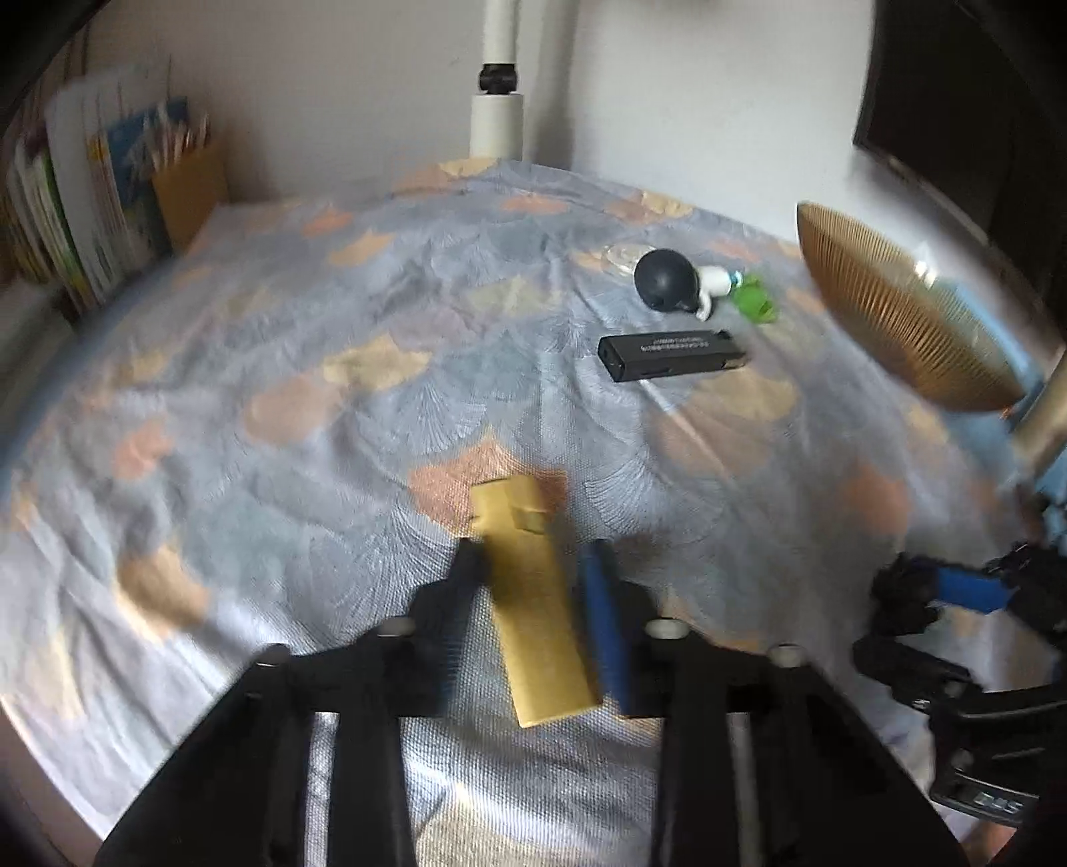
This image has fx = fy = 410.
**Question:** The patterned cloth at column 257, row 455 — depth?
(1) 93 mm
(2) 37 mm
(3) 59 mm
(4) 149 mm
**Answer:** (4)

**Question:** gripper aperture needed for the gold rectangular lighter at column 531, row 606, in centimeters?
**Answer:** 2.2 cm

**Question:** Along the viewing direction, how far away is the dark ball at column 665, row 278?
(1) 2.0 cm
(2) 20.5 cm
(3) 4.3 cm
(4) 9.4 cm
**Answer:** (2)

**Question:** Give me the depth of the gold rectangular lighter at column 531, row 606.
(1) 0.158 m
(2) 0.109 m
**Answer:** (2)

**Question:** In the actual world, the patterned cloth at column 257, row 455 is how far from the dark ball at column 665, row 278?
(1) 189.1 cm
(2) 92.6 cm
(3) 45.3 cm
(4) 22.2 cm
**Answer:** (4)

